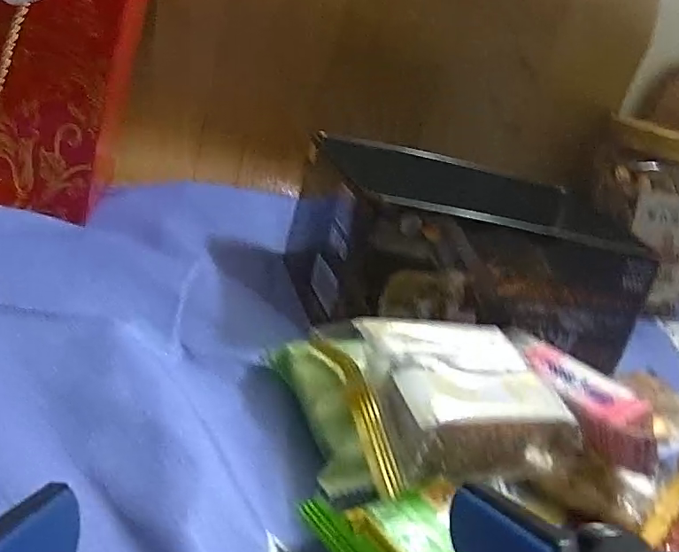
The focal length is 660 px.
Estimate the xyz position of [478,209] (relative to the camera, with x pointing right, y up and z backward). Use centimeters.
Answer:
(9.8, 4.8, -45.8)

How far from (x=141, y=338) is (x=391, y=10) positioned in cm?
33.2

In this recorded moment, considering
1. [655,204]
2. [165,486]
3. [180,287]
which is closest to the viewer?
[165,486]

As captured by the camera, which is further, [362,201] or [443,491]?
[362,201]

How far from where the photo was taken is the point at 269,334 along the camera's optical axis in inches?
12.82

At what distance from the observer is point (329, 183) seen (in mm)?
351

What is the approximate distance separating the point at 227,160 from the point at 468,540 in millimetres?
433

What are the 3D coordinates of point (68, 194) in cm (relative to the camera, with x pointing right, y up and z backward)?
(-16.6, 5.3, -38.2)

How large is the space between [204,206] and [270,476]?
0.249 metres

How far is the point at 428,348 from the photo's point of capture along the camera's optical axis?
0.861 ft

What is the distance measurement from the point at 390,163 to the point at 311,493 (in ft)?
0.805

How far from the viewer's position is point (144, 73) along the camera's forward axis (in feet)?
1.557

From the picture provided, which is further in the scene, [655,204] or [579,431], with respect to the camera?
[655,204]

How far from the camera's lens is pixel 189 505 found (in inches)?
8.29

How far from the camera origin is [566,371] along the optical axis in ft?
0.937

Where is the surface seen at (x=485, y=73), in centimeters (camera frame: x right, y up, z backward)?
(12.2, 16.8, -51.9)

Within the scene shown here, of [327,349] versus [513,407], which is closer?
[513,407]

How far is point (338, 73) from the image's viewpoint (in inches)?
19.80

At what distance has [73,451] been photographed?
0.222m

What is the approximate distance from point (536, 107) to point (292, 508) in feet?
1.410

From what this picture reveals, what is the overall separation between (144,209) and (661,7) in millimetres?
473

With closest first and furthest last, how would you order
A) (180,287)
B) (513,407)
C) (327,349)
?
1. (513,407)
2. (327,349)
3. (180,287)

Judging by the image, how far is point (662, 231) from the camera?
1.606ft
